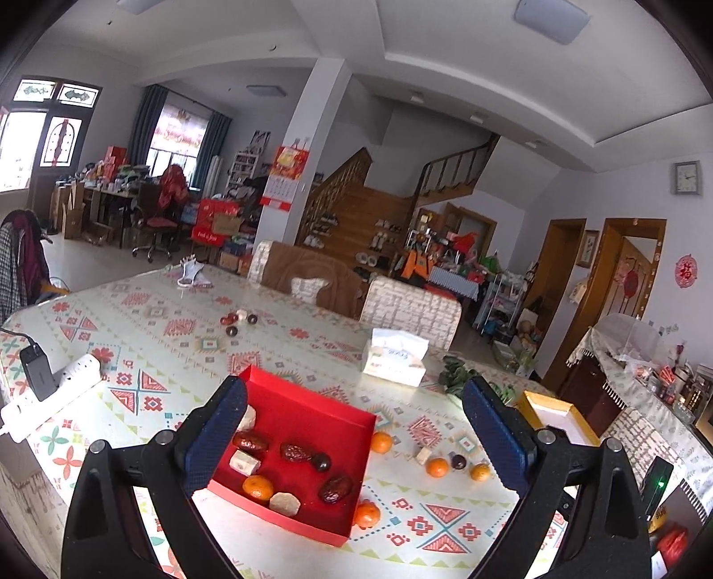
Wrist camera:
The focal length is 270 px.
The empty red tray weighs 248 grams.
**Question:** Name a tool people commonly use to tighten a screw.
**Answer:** A screwdriver

**Question:** What's the camera depth reading for the spot at x=376, y=83 in feet? Just the number.
**Answer:** 9.1

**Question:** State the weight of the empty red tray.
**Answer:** 248 grams

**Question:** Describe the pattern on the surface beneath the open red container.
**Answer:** It has colourful geometric shapes, including triangles and diamonds, on a pale background.

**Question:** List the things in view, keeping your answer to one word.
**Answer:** Table

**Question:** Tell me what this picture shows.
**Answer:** A gripper reaches over a patterned table holding a red tray and small round fruits, in a cluttered home with a wooden staircase behind.

